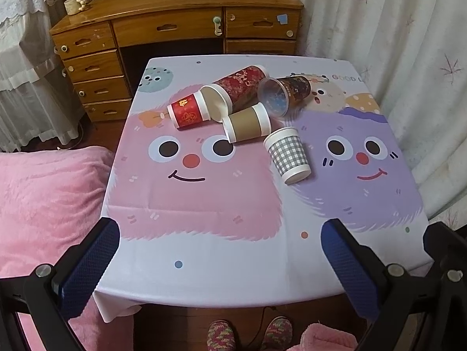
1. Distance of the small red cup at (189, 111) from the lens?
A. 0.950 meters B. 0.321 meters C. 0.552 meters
C
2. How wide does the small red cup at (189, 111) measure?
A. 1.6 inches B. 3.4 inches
B
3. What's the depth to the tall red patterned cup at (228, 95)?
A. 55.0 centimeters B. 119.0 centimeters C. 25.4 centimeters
A
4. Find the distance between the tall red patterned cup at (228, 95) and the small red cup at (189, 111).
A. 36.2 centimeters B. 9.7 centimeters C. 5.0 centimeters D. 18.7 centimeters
B
